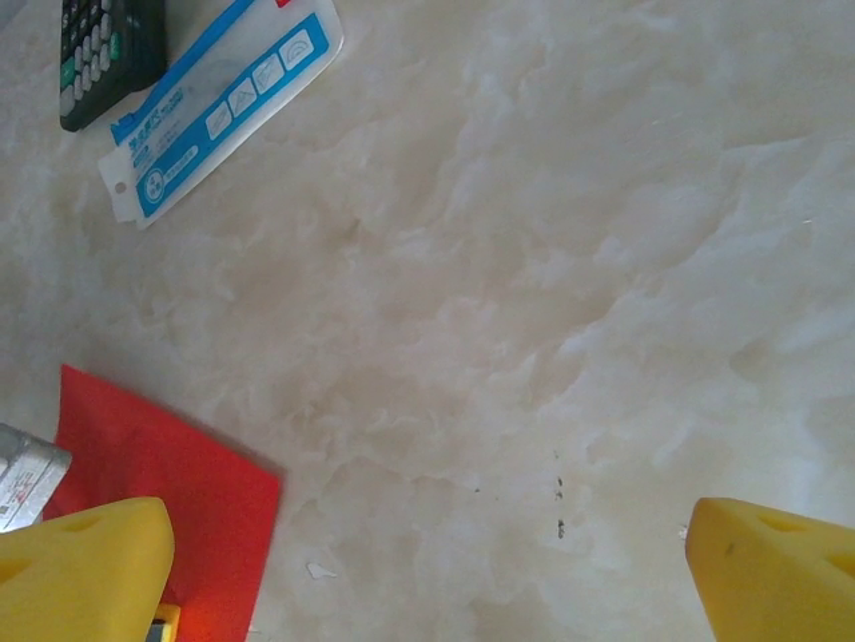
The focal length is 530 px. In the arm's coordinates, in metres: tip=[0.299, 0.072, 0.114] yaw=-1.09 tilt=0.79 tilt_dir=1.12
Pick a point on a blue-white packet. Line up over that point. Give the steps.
Blue-white packet: pixel (259, 54)
Going straight down, the gripper lands at: (582, 468)
Offset right in the picture ≈ -0.161 m
Offset up in the picture ≈ 0.212 m
Picture right, in the arm's axes = (cos(yaw), sin(yaw)) = (cos(-1.09), sin(-1.09)) = (0.462, -0.887)
Picture up, in the arm's axes = (-sin(yaw), cos(yaw)) = (0.887, 0.462)
Move = offset right × picture right + offset up × picture up = -0.161 × (0.462, -0.887) + 0.212 × (0.887, 0.462) = (0.114, 0.241) m
Goal = tip + move = (0.299, 0.072) + (0.114, 0.241) = (0.413, 0.313) m
Length of the move = √(0.114² + 0.241²) = 0.267 m
Already lined up (within 0.02 m)? 0.267 ≥ 0.02, so no
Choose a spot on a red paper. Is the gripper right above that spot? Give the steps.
Red paper: pixel (131, 448)
Going straight down, the gripper lands at: (582, 468)
Offset right in the picture ≈ -0.259 m
Offset up in the picture ≈ -0.002 m
Picture right, in the arm's axes = (cos(yaw), sin(yaw)) = (cos(-1.09), sin(-1.09)) = (0.462, -0.887)
Picture up, in the arm's axes = (-sin(yaw), cos(yaw)) = (0.887, 0.462)
Move = offset right × picture right + offset up × picture up = -0.259 × (0.462, -0.887) + (-0.002) × (0.887, 0.462) = (-0.121, 0.229) m
Goal = tip + move = (0.299, 0.072) + (-0.121, 0.229) = (0.178, 0.301) m
Length of the move = √((-0.121)² + 0.229²) = 0.259 m
Lined up (within 0.02 m)? 0.259 ≥ 0.02, so no
